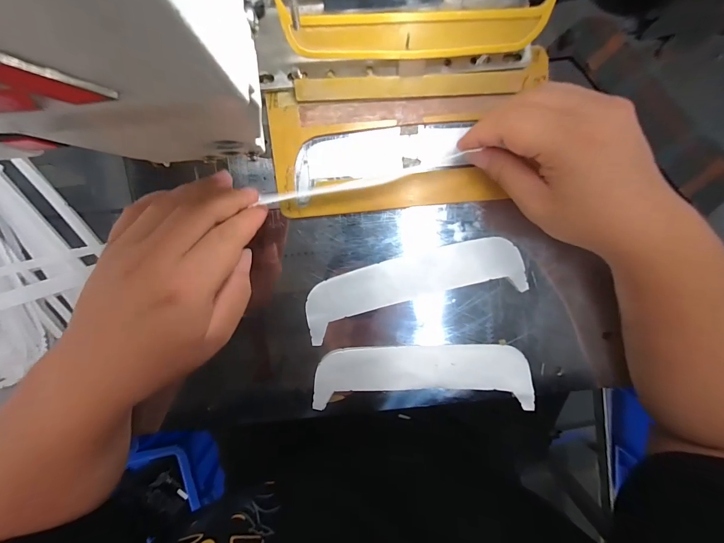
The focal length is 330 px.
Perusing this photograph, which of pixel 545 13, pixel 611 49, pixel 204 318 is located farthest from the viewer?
pixel 611 49

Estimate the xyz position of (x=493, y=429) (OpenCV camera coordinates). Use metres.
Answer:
(0.180, 0.216, 0.446)

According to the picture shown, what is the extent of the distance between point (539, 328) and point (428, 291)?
0.11 m

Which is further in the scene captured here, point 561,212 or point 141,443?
point 141,443

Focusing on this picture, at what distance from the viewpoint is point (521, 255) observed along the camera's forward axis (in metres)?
0.29

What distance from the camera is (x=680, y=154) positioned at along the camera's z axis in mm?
274

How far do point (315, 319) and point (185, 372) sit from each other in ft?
0.36

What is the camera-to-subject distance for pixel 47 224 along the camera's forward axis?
271 millimetres

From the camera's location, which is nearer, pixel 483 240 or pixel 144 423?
pixel 483 240

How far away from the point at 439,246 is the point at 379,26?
168 millimetres

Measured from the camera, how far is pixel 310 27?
0.22 metres

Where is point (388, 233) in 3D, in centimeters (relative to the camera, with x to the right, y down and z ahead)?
(2.3, -3.3, 28.3)

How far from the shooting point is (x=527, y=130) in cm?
19.6

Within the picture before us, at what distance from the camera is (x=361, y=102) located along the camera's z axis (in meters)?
0.26

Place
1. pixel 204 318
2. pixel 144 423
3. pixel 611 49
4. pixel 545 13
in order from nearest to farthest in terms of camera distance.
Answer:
pixel 204 318 < pixel 545 13 < pixel 611 49 < pixel 144 423

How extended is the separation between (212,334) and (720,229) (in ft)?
1.43

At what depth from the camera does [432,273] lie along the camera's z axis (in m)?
0.29

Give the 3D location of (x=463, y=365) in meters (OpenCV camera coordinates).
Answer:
(0.092, 0.085, 0.295)

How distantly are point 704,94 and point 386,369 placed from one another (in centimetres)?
35.7

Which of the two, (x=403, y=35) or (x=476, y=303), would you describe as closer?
(x=403, y=35)

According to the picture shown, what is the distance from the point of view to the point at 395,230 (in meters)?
0.28

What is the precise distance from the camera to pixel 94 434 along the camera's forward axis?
0.22m

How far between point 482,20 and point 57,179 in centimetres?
35.2
